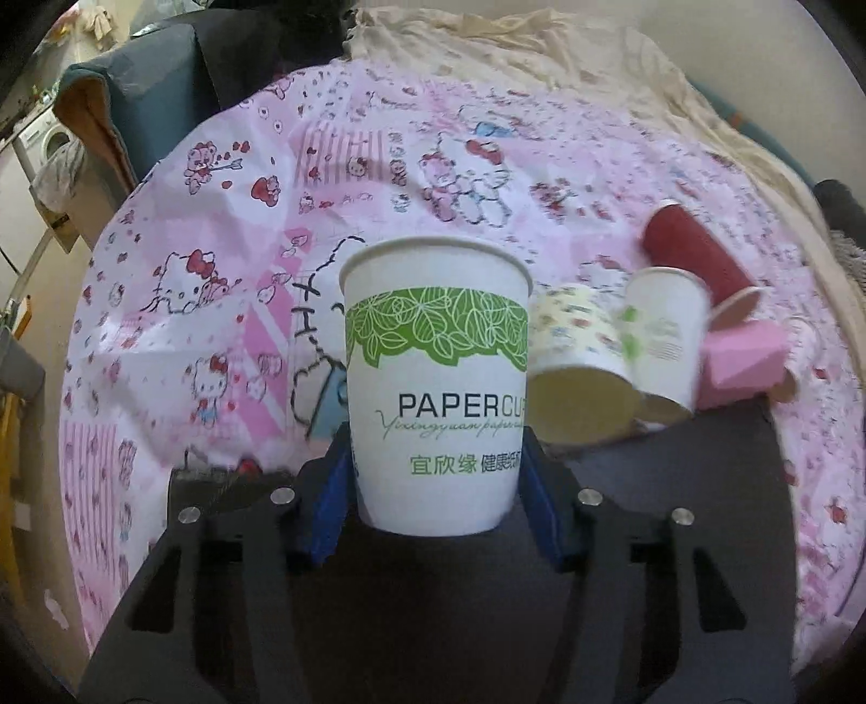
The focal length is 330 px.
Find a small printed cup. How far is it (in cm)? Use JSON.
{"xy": [437, 319], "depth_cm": 9.0}
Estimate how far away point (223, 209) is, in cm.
20.3
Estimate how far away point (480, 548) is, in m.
0.140
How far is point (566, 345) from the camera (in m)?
0.140
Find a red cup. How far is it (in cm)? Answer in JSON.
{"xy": [677, 240], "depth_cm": 23.2}
